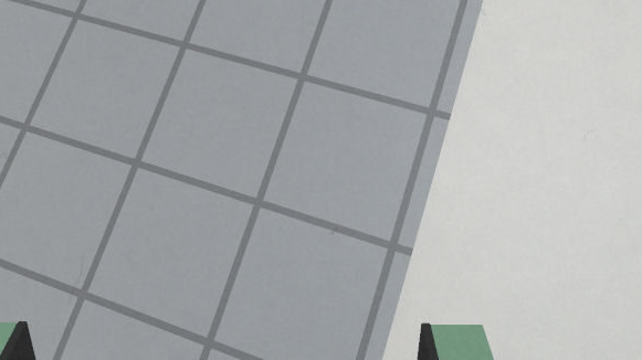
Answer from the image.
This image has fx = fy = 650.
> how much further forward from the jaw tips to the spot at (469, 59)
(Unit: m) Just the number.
0.083
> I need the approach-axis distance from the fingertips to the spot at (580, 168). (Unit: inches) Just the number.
2.3
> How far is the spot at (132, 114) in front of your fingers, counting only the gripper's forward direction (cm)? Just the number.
8.4
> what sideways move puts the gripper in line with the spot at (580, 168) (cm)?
8.0 to the right
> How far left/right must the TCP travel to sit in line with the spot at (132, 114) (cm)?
3.5 to the left
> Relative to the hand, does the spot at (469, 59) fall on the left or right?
right
